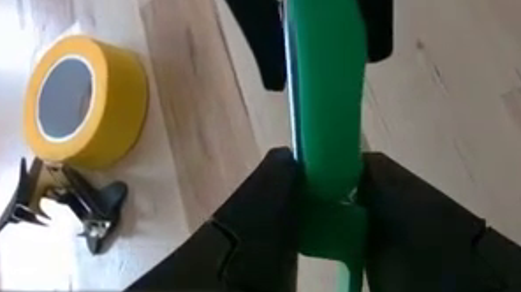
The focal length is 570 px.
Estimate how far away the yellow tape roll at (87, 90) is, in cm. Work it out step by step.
Actual span ≈ 5.6 cm
Edge pixels: (75, 162), (98, 41)
Span in the image = √((98 − 75)² + (162 − 41)²) = 123 px
Depth = focal length × actual span / span in the image = 570 × 5.6 / 123 = 26.0 cm
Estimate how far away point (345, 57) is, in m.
0.094
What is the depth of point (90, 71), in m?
0.260
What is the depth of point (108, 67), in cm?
25.5
